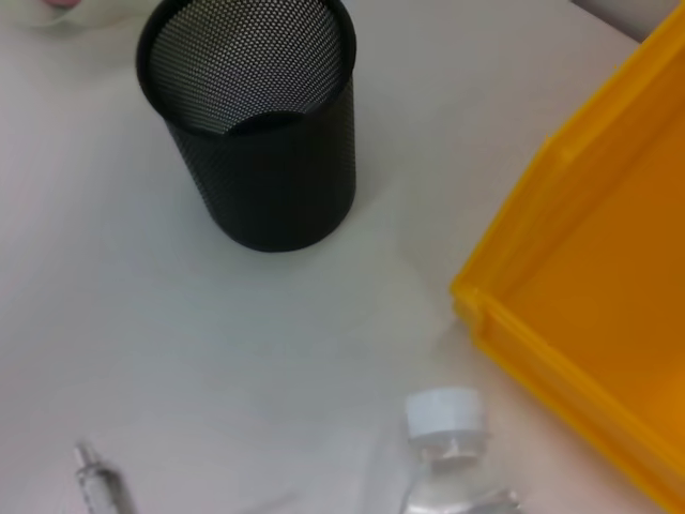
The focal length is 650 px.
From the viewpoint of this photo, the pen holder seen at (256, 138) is 9.0 in away.
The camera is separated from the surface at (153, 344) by 12.0 in.
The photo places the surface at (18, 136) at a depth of 13.9 in.
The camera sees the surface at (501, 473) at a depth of 10.9 in.
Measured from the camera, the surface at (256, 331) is 12.0 in away.
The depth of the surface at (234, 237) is 12.5 in.
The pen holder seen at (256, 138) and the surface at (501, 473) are 6.8 in apart.
